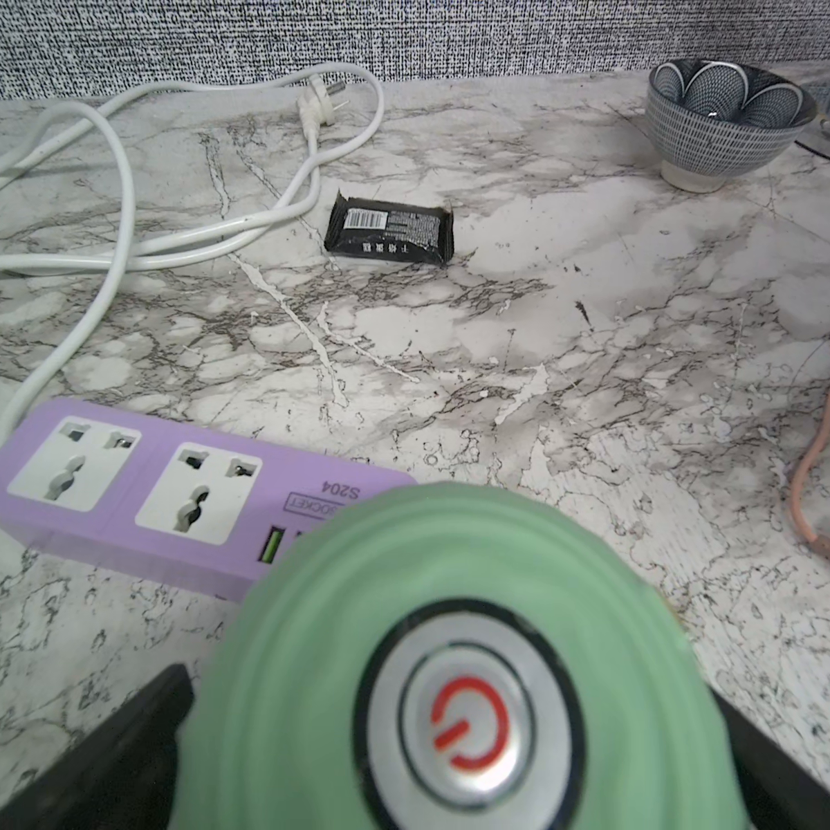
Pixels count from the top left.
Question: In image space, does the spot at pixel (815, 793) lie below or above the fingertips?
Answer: below

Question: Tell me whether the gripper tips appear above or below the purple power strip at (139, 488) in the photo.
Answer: below

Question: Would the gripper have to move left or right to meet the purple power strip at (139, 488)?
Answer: left

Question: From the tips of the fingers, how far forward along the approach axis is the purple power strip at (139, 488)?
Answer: 7.1 cm

